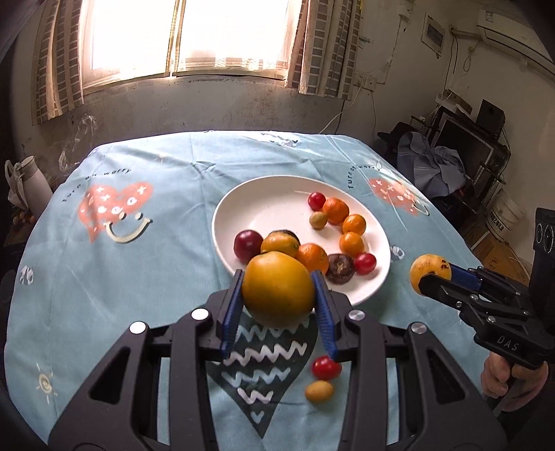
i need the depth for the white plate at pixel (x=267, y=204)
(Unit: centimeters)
34.8
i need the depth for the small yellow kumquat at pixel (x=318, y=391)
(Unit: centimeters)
14.8
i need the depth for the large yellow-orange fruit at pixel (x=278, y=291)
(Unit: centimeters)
9.3
